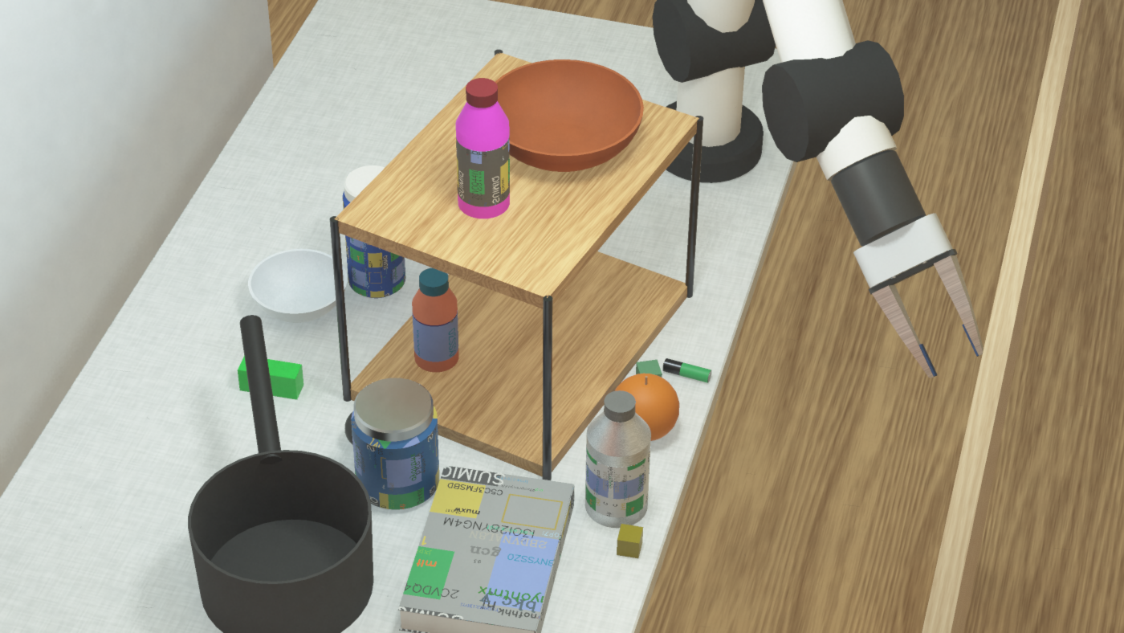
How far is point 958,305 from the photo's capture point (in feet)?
7.421

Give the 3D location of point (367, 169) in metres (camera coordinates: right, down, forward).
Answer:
(-0.207, -0.156, 2.461)

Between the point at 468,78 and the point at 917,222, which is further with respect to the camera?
the point at 468,78

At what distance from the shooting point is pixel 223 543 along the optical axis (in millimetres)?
2245

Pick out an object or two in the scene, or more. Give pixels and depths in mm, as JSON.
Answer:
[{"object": "bottle", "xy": [482, 153], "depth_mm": 2192}]

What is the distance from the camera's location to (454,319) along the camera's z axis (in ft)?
7.808

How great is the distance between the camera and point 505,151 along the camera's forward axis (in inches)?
86.87

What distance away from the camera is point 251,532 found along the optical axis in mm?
2259

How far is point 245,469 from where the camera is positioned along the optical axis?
221.3 centimetres

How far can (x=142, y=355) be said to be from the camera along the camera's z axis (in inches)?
96.51

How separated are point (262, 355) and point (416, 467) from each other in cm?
19.2

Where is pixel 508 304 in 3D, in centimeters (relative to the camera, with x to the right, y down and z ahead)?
(-5.7, -1.3, 249.3)

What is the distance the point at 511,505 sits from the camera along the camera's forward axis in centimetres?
225.3

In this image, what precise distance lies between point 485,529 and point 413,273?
1.378 feet

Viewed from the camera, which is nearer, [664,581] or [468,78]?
[468,78]

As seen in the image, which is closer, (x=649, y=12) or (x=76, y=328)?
(x=76, y=328)

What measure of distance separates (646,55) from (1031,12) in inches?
69.78

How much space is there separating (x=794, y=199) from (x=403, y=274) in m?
1.594
